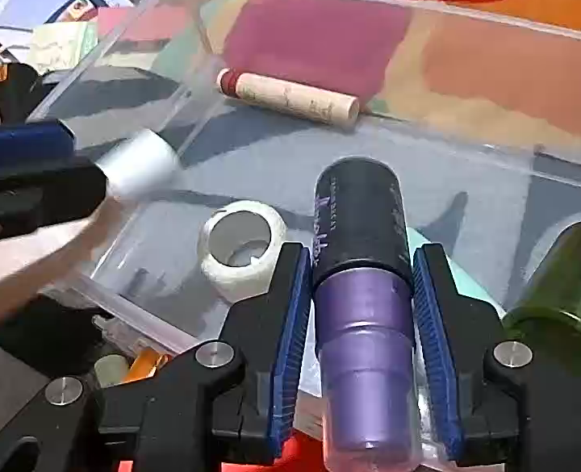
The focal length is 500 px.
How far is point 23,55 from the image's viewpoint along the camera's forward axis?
69.1 cm

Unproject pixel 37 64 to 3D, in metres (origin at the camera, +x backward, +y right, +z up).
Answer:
(-0.662, -0.395, 0.240)

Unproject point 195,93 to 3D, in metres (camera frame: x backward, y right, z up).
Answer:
(-0.273, -0.055, 0.079)

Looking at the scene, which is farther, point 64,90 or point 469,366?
point 64,90

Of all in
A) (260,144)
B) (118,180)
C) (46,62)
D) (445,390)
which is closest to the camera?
(445,390)

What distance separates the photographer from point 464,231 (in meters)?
0.208

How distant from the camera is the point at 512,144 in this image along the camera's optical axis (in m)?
0.216

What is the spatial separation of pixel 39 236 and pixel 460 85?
0.586ft

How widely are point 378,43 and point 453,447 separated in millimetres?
181

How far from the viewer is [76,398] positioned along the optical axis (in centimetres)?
7.5

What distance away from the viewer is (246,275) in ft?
0.620

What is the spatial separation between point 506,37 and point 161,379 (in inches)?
6.81

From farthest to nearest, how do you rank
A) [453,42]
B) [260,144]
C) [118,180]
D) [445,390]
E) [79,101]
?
[260,144]
[79,101]
[453,42]
[118,180]
[445,390]

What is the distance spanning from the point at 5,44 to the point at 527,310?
0.862 metres

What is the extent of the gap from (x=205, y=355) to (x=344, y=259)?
0.139 ft

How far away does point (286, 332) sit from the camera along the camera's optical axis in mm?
93

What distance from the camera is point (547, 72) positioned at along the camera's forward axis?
0.174 m

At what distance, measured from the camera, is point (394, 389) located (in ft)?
0.307

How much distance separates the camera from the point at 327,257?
11.6 cm

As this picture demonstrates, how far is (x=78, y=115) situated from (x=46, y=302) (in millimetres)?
95

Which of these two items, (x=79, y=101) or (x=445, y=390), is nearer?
(x=445, y=390)

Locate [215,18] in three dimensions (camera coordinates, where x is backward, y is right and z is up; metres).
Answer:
(-0.246, -0.043, 0.114)

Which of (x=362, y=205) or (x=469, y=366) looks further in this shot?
(x=362, y=205)
